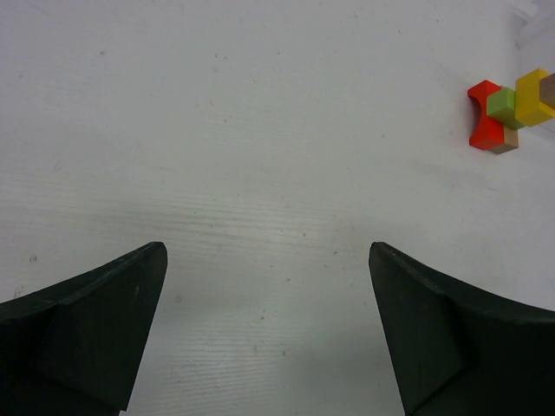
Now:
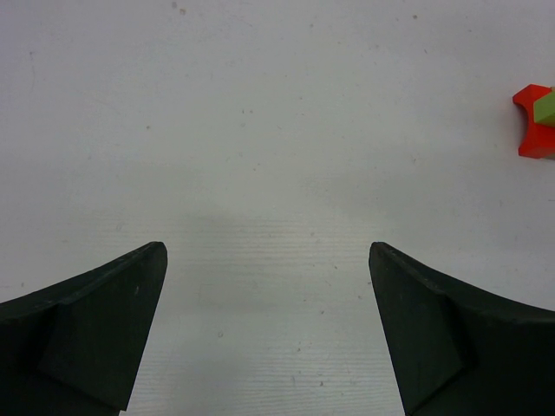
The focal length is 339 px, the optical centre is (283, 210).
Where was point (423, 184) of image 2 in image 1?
[389, 160]
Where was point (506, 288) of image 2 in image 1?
[452, 265]
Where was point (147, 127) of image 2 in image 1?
[101, 54]
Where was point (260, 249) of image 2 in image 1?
[227, 208]
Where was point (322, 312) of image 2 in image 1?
[288, 280]
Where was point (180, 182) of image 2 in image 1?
[139, 124]
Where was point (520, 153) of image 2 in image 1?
[470, 143]
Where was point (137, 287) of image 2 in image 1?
on the gripper
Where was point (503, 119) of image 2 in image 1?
[459, 109]
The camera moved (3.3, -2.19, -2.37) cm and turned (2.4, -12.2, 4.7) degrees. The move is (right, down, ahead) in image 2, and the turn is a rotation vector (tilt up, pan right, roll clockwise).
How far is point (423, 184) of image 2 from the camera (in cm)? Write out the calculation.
Same point in image 1: (389, 160)
Lens distortion: small
With the camera's turn undone = (389, 160) rotated by (-2.4, 12.2, -4.7) degrees = (470, 158)
Shift in x = 470 - 423 = 47 px
Pixels from centre = 470 - 283 = 187 px
Depth = (focal length * move right - pixels from centre * move ahead) / shift = (339 * 3.3 - 187 * (-2.37)) / 47 = (1118.7 - (-443.19)) / 47 = 1561.89 / 47 = 33.2 cm
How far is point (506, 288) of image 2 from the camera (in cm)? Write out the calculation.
Same point in image 1: (452, 265)
Lens distortion: small
With the camera's turn undone = (452, 265) rotated by (-2.4, 12.2, -4.7) degrees = (562, 269)
Shift in x = 562 - 506 = 56 px
Pixels from centre = 562 - 283 = 279 px
Depth = (focal length * move right - pixels from centre * move ahead) / shift = (339 * 3.3 - 279 * (-2.37)) / 56 = (1118.7 - (-661.23)) / 56 = 1779.93 / 56 = 31.8 cm
